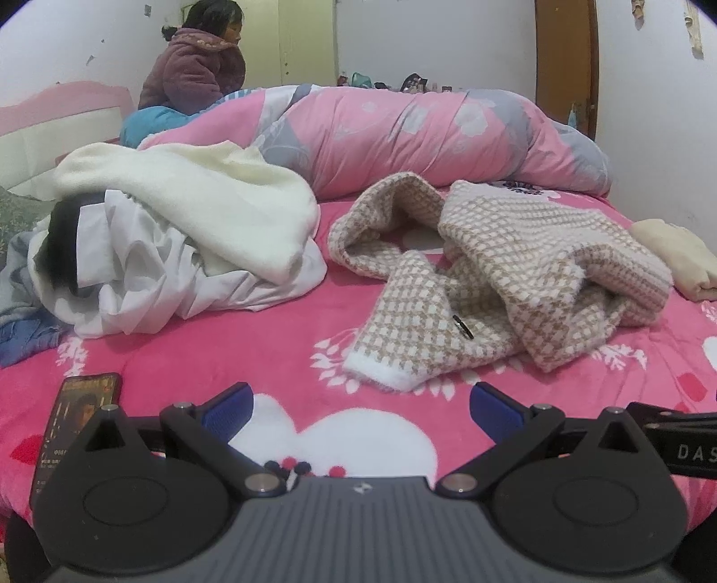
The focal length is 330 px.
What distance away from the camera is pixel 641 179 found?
1.371m

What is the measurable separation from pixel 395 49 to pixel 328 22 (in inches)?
29.70

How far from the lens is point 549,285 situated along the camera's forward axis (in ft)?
0.832

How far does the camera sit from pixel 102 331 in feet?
1.033

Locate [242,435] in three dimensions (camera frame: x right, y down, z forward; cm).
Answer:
(-8.9, 9.8, 22.7)

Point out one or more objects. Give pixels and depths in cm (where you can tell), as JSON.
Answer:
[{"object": "bed", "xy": [188, 359], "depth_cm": 29.8}, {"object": "phone", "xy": [72, 422]}, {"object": "rolled pink duvet", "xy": [403, 135], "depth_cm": 69.5}, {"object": "person", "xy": [197, 67], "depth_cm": 74.4}, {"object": "wooden door", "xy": [566, 63], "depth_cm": 176.4}, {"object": "checked knit sweater", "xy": [507, 287], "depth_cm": 26.9}]

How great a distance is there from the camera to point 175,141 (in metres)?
0.571

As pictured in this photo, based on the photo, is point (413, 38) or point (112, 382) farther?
point (413, 38)

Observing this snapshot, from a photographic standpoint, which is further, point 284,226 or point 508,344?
point 284,226

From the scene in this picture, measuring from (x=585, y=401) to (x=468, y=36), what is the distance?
3.203 meters

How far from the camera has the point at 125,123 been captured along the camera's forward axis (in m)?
0.685

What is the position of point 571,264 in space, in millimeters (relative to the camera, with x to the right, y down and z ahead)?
(182, -33, 254)

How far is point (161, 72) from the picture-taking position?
73.3 cm

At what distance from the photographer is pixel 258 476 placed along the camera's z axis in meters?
0.063

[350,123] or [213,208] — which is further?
[350,123]

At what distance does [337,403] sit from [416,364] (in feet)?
0.230

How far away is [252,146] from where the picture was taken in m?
0.612

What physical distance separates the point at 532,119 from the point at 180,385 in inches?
41.60
